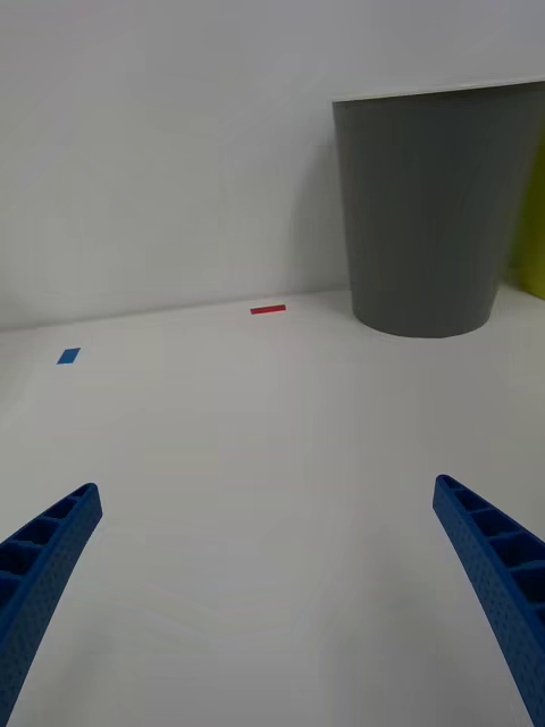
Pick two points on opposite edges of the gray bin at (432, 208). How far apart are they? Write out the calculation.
Real span: about 23.2 cm
Edge pixels: (438, 93), (461, 332)
Span in pixels = sqrt((461 - 438)^2 + (332 - 93)^2) = 240 px
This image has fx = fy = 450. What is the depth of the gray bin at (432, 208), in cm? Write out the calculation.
Depth = focal length * real span / span in pixels = 450 * 23.2 / 240 = 43.5 cm
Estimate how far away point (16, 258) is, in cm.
54.9
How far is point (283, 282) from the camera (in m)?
0.607
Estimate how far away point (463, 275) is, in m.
0.439
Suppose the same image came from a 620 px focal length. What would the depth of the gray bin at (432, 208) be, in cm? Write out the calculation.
Depth = focal length * real span / span in pixels = 620 * 23.2 / 240 = 59.9 cm
